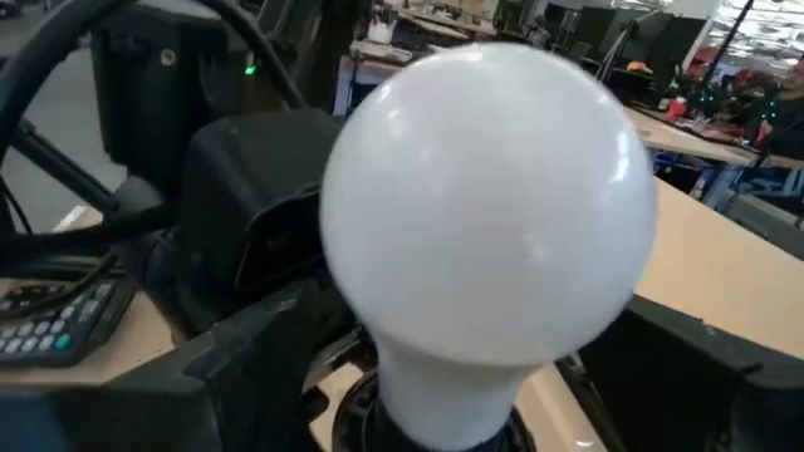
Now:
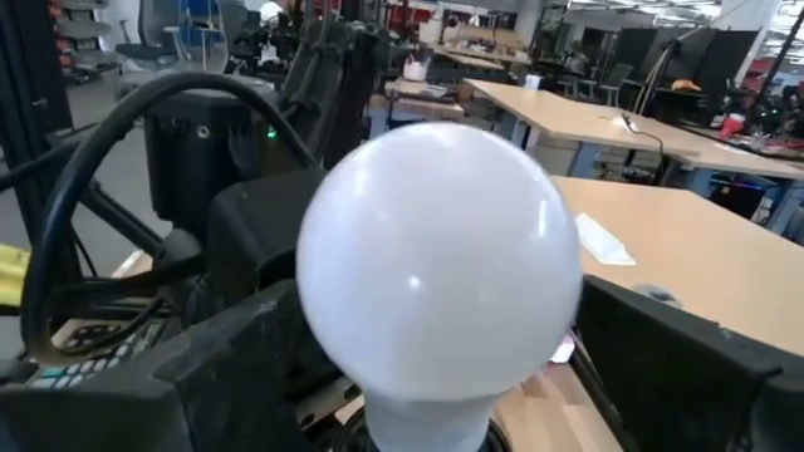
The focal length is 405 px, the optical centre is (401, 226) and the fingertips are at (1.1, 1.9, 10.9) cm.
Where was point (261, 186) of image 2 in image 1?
[255, 123]
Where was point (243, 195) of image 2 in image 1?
[232, 131]
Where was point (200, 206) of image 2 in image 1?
[164, 149]
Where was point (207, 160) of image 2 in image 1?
[173, 94]
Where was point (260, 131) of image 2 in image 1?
[238, 64]
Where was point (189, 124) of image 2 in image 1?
[150, 46]
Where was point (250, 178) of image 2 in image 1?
[239, 114]
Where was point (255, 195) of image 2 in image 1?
[247, 132]
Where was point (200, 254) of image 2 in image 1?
[162, 205]
